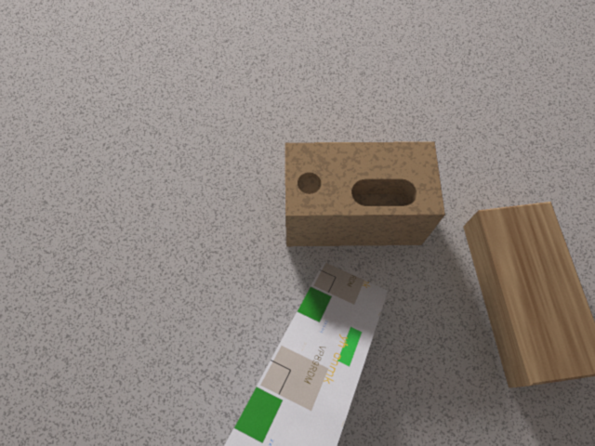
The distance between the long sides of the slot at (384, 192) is 2 cm.
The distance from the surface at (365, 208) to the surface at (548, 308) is 15 cm.
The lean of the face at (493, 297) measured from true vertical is 0°.
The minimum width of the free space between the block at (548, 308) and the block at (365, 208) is 4 cm.
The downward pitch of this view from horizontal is 68°.
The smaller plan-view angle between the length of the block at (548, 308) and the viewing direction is 10°.
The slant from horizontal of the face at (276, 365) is 32°.
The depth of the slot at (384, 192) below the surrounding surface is 3 cm.
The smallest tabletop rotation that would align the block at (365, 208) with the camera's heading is 87°.
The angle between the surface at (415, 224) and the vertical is 0°.
